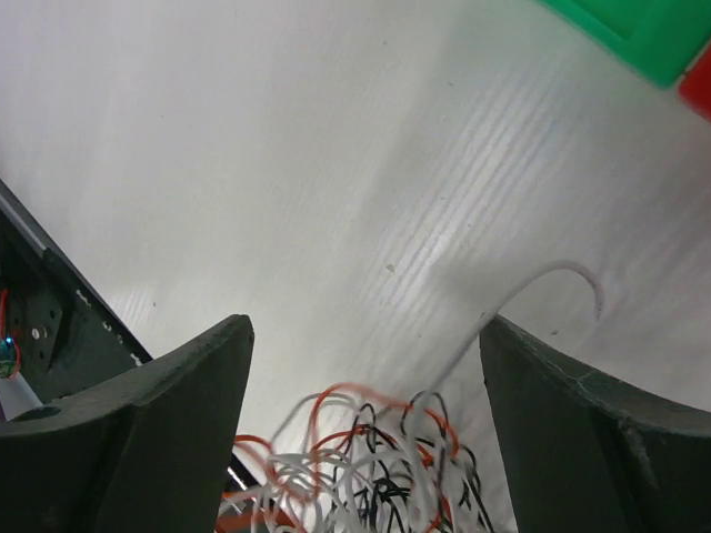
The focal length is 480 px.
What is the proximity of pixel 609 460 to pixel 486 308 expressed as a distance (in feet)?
0.38

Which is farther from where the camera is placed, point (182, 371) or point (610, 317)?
point (610, 317)

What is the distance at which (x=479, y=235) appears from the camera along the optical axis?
0.597ft

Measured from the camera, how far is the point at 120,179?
298 mm

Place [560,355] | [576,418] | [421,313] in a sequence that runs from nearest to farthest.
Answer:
[576,418]
[560,355]
[421,313]

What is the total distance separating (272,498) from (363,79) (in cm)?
21.8

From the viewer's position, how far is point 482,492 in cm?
19.4

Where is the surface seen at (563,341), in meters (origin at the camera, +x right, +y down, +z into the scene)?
(0.075, 0.027, 0.170)

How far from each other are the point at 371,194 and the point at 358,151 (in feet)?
0.06

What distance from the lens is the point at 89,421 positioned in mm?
70

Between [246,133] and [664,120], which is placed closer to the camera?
[664,120]

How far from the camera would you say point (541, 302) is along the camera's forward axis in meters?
0.17

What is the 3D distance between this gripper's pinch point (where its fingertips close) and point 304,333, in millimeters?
91

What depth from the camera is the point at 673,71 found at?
11.7 cm

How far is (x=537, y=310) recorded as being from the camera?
0.17 metres

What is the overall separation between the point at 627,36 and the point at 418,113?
3.23 inches

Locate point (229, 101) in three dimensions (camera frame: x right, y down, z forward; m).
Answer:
(-0.063, -0.083, 0.242)

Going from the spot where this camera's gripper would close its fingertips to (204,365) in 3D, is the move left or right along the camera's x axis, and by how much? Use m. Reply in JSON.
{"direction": "left", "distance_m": 0.036}

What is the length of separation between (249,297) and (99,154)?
0.15 meters

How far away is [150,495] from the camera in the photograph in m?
0.08

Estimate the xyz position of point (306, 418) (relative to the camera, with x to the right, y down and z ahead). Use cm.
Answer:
(-2.5, 7.6, 24.2)

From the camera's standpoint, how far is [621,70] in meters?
0.15

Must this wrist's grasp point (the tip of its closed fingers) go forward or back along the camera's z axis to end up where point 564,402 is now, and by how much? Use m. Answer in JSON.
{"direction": "back", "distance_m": 0.065}

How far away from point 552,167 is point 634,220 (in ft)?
0.10

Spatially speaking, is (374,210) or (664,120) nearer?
(664,120)

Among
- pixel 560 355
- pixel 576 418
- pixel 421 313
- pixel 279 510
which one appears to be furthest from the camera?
pixel 279 510

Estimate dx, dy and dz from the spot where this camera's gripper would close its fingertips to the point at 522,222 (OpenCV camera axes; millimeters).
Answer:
(59, -33, 23)
